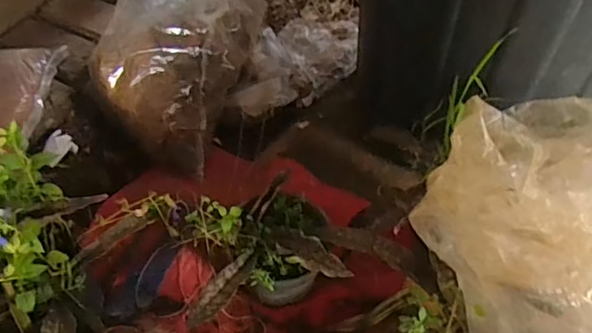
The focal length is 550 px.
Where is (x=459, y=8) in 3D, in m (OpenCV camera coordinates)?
(0.172, -0.168, 0.637)

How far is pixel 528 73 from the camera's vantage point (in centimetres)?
66.0

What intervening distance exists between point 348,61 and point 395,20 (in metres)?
0.28

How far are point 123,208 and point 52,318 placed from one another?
6.21 inches

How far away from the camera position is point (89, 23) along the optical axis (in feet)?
3.48

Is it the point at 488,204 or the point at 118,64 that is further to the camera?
the point at 118,64

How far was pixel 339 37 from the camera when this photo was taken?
3.362 ft

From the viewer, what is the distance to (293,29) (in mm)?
1046

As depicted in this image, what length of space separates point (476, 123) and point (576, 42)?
6.23 inches

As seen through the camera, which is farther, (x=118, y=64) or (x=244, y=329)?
(x=118, y=64)

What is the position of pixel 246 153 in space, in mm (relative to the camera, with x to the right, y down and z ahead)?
(-83, -18, 883)

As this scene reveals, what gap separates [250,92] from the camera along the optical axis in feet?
3.00

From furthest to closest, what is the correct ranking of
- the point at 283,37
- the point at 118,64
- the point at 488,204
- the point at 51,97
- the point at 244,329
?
the point at 283,37 > the point at 51,97 > the point at 118,64 > the point at 244,329 > the point at 488,204

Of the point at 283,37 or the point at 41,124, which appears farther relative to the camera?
the point at 283,37

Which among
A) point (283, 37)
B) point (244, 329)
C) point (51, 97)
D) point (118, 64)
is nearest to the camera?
point (244, 329)

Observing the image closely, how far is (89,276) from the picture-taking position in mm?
733

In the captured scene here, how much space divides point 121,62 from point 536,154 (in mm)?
570

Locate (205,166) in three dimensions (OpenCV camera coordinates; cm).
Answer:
(-14.9, 0.1, 88.2)

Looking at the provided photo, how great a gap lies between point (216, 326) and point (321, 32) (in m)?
0.57

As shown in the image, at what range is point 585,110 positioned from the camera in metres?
0.64

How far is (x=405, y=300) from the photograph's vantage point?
70.2 centimetres

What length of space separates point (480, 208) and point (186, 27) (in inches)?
20.17

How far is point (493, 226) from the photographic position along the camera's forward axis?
1.722 ft
